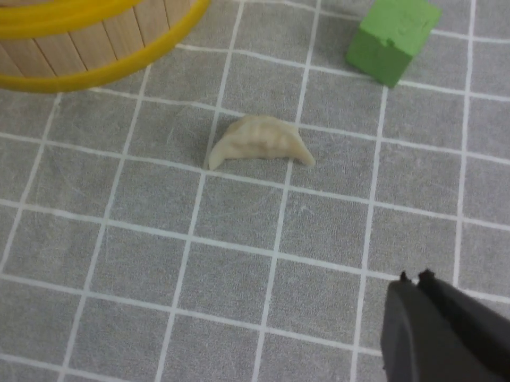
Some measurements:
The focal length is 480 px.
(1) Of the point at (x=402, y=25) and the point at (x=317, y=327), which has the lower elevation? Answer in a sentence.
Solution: The point at (x=317, y=327) is lower.
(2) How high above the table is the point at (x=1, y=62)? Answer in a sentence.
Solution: Its height is 30 mm.
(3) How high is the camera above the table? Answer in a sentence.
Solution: The camera is at 261 mm.
